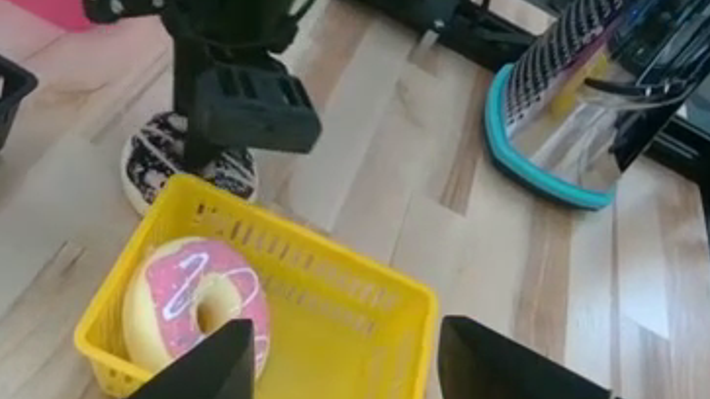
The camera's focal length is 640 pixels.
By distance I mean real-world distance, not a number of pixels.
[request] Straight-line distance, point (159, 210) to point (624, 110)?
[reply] 13.8 in
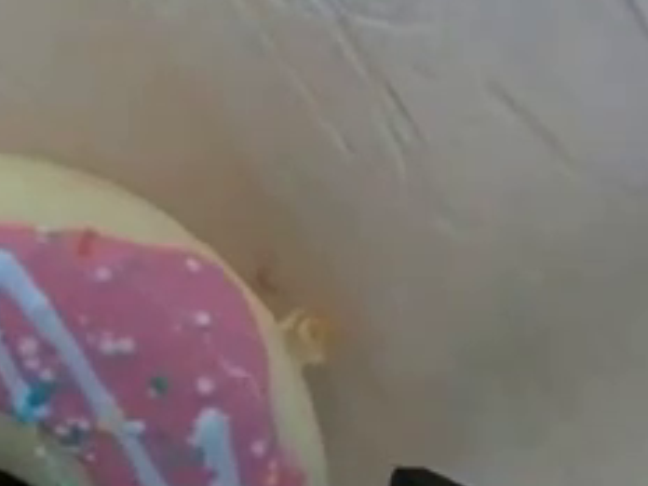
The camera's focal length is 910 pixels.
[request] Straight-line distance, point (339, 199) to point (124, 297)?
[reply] 1.5 in
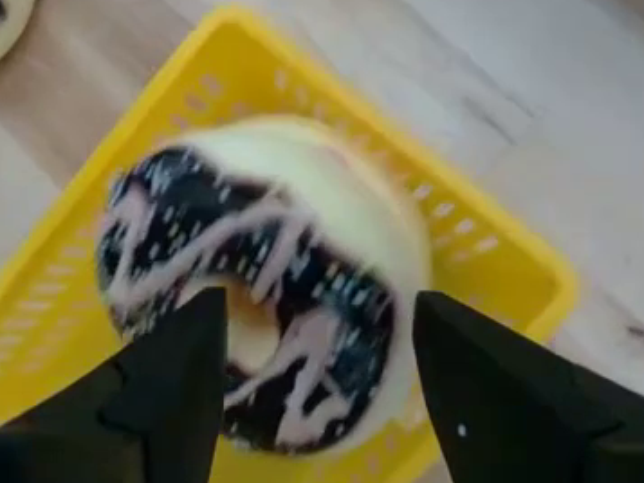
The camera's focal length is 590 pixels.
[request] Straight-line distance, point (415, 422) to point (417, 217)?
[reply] 2.0 in
